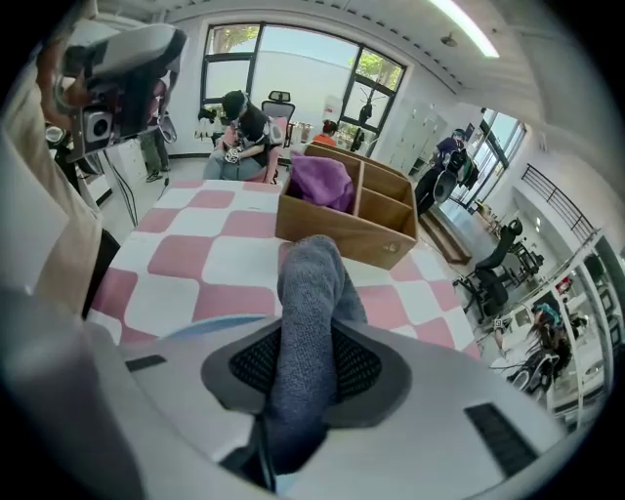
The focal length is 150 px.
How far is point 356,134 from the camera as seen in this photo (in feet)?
6.068

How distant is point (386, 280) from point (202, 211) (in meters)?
0.329

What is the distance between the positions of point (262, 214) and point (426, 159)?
3.478 m

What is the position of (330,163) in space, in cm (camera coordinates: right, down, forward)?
(2.3, -9.6, 15.7)

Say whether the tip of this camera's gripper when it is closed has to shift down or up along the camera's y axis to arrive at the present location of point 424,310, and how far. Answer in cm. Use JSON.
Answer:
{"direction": "down", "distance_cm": 4.8}

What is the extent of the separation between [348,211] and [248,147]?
1315 mm

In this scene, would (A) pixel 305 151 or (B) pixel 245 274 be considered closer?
(B) pixel 245 274

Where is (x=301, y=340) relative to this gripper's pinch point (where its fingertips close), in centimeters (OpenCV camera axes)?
(0.2, -0.3, -3.6)

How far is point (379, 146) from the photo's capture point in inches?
97.56

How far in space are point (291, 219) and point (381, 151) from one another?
3209 mm

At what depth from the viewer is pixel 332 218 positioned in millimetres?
176

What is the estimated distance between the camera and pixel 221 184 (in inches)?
11.35

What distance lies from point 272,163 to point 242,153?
41.7cm

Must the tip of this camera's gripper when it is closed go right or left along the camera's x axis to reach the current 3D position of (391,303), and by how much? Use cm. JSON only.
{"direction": "right", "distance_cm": 12.1}

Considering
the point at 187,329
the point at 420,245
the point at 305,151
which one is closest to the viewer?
the point at 187,329

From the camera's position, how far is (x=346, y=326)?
0.076 metres

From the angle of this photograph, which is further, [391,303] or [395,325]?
[391,303]

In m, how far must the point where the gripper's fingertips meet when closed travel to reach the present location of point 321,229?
0.116

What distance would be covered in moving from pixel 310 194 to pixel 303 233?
0.057 m

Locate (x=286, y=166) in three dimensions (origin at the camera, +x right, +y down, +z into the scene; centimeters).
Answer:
(-44.6, -147.5, 251.8)

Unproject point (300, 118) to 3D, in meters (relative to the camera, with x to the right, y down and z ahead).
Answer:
(-0.199, -2.449, 2.302)

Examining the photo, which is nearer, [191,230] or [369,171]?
[191,230]

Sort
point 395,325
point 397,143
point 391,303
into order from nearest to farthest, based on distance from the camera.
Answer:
point 395,325 → point 391,303 → point 397,143

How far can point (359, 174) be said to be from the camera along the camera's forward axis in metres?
0.200

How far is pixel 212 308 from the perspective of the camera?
0.133 meters

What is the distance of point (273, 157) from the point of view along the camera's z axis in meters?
1.343

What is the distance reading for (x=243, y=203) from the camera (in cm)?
25.7
